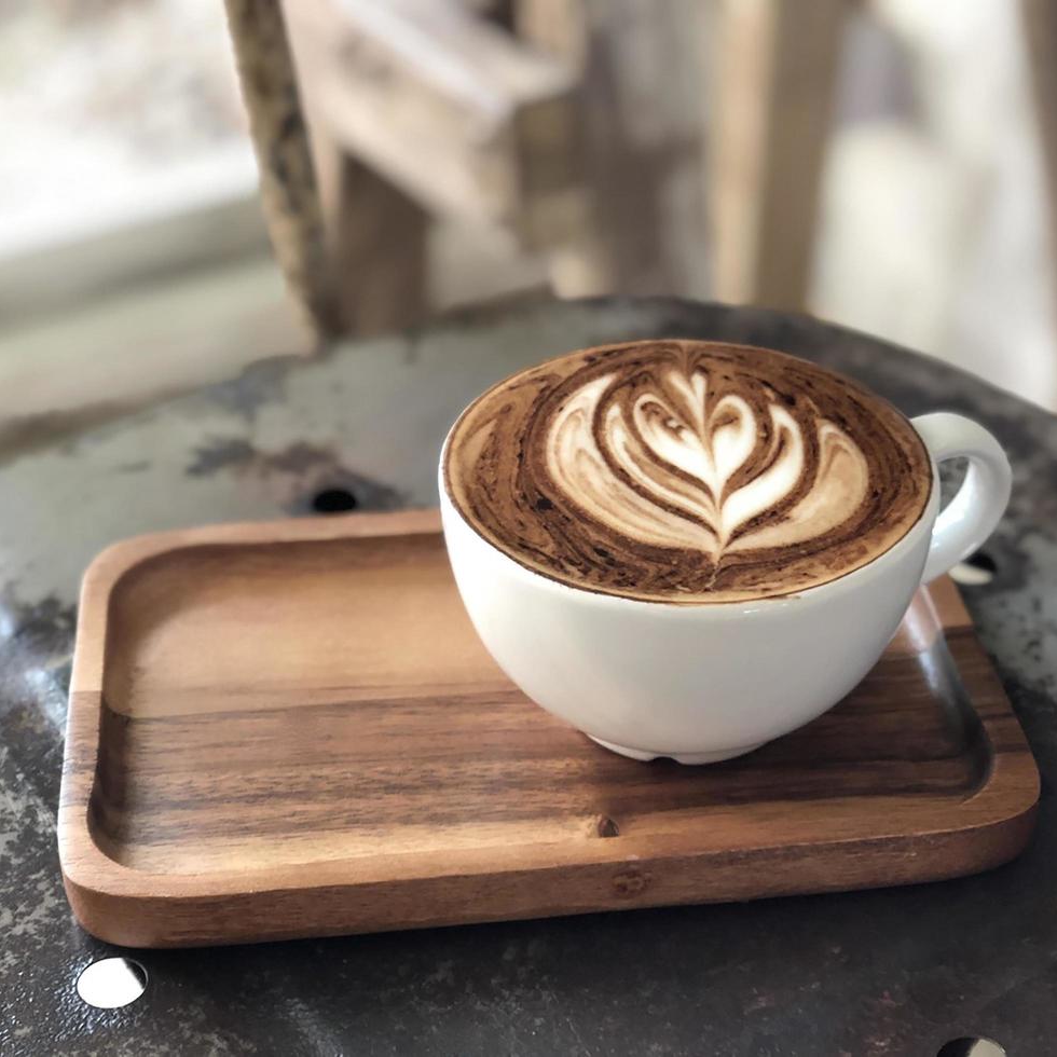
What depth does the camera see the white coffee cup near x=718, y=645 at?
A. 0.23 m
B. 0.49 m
B

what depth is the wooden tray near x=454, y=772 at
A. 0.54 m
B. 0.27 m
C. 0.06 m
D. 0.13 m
A

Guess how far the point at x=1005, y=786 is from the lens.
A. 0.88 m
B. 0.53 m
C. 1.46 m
B

